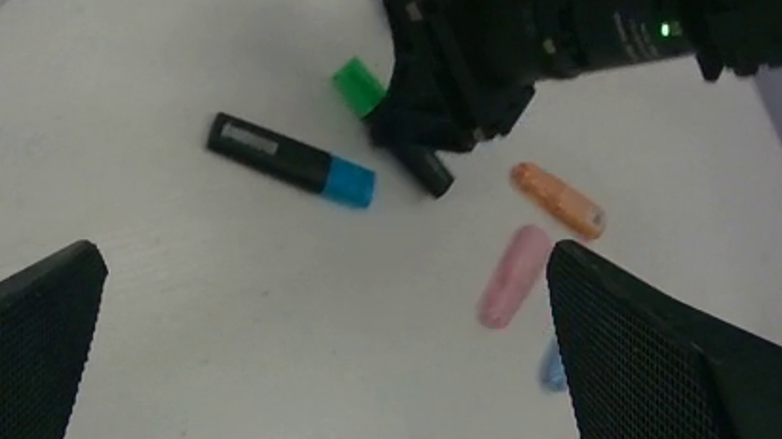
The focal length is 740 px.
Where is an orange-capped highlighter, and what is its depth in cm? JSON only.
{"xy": [541, 187], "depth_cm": 54.3}
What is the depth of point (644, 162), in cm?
63.5
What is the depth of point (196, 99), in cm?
43.4
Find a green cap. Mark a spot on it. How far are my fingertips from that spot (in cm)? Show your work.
Where the fingertips would meet: at (315, 286), depth: about 14.8 cm
Green cap: at (354, 80), depth: about 46.8 cm
Forward = object depth - fingertip depth = 46.8 - 14.8 = 32.0 cm
Right of the fingertips: about 0.7 cm
Down from the fingertips: about -7.6 cm
Total distance = sqrt(forward^2 + right^2 + down^2) = sqrt(32.0^2 + 0.7^2 + (-7.6)^2) = 32.9 cm
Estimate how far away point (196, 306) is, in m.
0.392
